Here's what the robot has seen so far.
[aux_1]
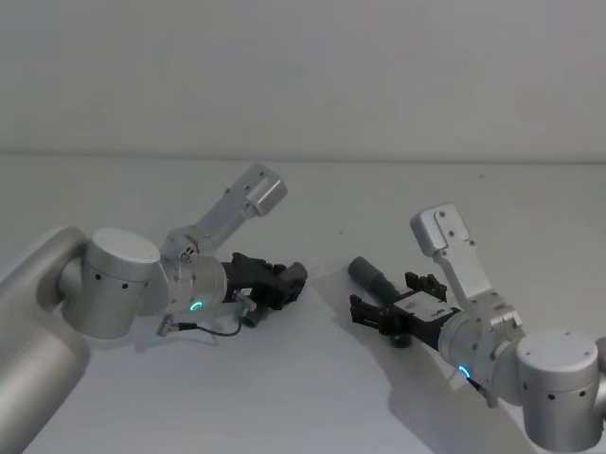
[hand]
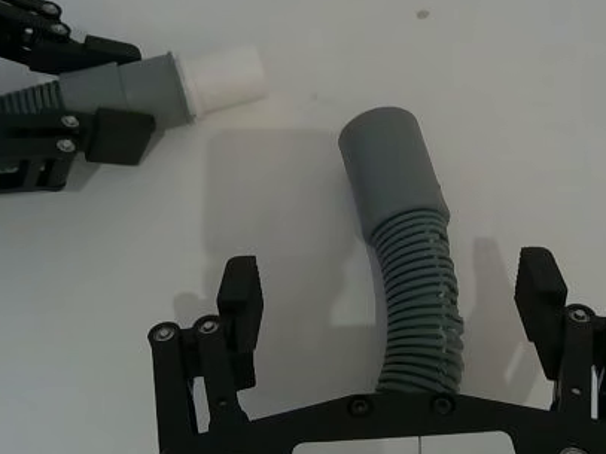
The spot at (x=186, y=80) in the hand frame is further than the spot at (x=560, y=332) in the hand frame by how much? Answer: 1.7 inches.
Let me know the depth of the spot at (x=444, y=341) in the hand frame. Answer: 5.8 inches from the camera.
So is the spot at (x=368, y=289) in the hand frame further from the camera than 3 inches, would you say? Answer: yes
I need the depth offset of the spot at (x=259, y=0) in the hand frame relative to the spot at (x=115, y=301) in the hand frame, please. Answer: The gap is 1.6 inches.
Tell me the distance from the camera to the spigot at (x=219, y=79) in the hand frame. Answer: It's about 7.5 inches away.
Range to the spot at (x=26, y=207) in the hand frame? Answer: Around 7.8 inches.
